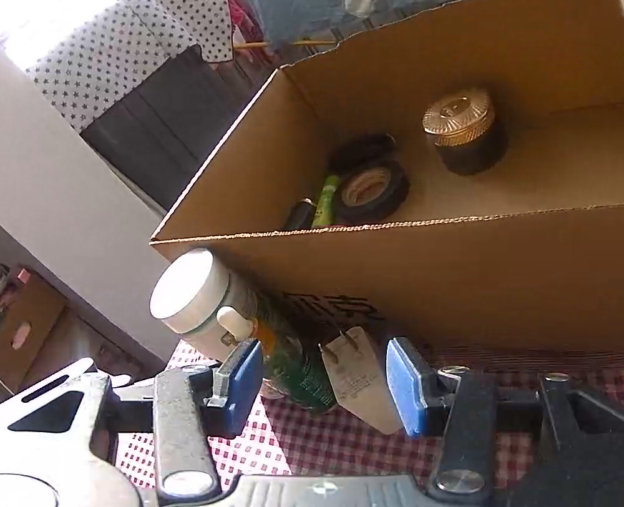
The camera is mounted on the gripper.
Are the camera and the green bottle more than 10 centimetres apart? Return JSON.
Answer: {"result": true}
From this vantage point, how far off is point x=317, y=434 in centimeters? Return JSON.
Answer: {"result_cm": 25.9}
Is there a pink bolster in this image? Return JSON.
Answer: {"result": false}
Where in the image can you see a gold lid? Return JSON.
Answer: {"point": [467, 132]}
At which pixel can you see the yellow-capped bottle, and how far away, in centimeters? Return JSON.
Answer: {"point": null, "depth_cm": null}
